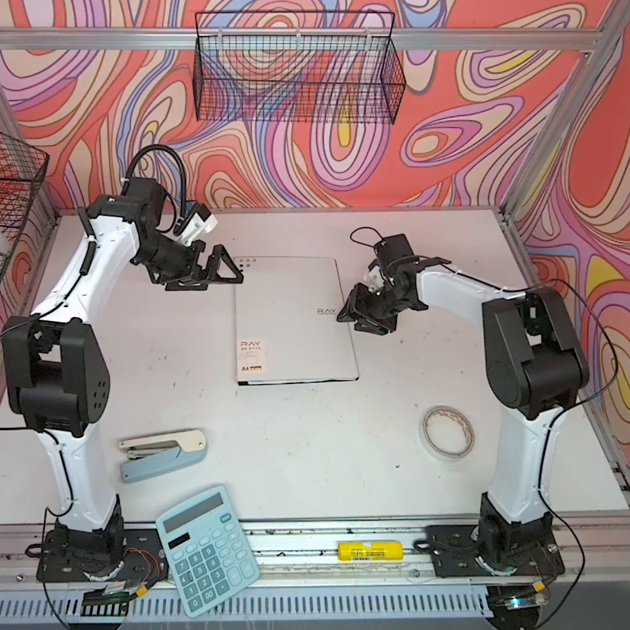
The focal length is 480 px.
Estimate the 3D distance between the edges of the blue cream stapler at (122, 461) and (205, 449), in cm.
14.6
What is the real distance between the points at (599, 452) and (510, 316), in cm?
51.8
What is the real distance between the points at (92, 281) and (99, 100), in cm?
62.6
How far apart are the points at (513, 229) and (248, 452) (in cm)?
91.3
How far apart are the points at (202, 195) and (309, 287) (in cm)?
38.7
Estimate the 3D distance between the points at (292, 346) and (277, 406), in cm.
12.3
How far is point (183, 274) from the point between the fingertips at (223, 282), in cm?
10.5
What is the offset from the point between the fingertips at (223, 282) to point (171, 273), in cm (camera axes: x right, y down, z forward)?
-7.7, -2.0, -8.2
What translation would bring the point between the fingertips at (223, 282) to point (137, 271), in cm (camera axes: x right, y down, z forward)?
-11.7, -2.5, -14.1
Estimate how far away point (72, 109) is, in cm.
105.5
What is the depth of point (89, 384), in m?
0.52
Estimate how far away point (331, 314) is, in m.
1.03
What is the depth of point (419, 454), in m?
0.85
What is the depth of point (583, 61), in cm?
96.0
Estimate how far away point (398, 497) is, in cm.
82.4
